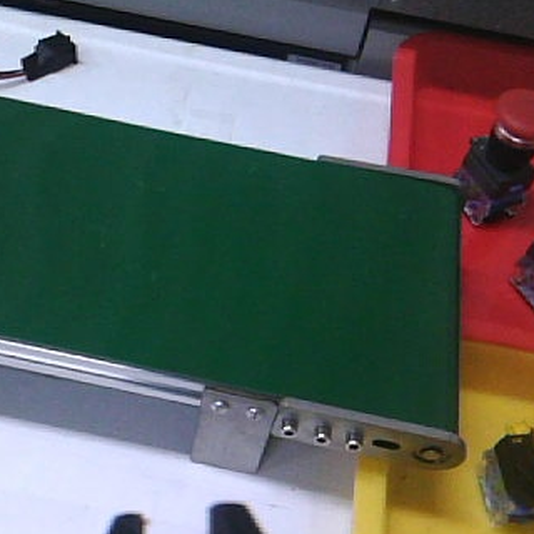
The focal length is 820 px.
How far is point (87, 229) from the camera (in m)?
0.396
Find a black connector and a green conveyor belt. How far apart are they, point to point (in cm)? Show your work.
Black connector: pixel (54, 54), depth ≈ 55.3 cm
Green conveyor belt: pixel (221, 266), depth ≈ 38.9 cm
Offset across the image ≈ 18.8 cm
Depth offset = 55.3 - 38.9 = 16.4 cm
Total distance = √(offset across the image² + depth offset²) = √(18.8² + 16.4²) = 24.9 cm
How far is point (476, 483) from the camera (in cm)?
41.0
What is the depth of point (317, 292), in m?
0.384
